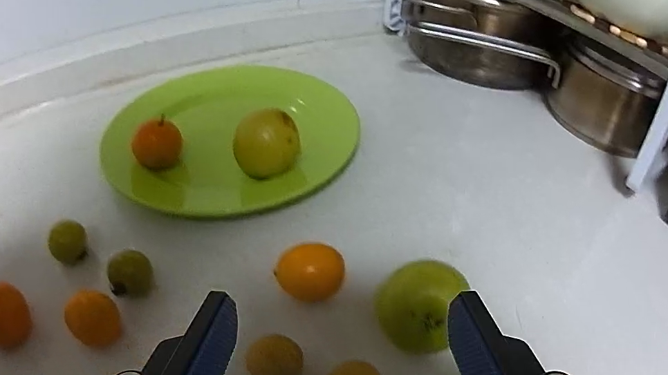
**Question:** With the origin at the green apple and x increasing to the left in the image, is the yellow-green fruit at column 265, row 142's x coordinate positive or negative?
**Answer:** positive

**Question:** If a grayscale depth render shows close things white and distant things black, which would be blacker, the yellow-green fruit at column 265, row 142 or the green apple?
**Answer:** the yellow-green fruit

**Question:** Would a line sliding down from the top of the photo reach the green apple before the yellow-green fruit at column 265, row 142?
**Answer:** no

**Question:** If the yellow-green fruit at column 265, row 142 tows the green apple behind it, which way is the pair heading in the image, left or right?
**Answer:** left

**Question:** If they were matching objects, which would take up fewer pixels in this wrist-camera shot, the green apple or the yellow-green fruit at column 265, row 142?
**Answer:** the yellow-green fruit

